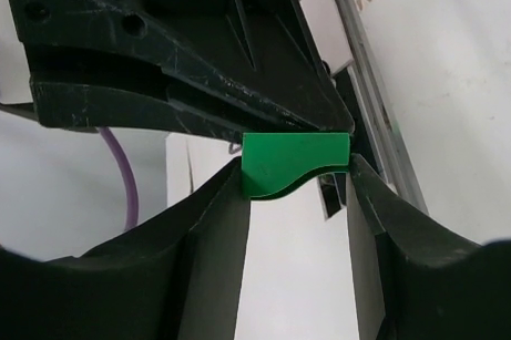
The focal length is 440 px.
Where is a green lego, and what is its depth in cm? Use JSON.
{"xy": [290, 160], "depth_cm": 13.1}
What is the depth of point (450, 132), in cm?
52.0
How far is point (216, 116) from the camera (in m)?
0.158
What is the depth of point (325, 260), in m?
0.615
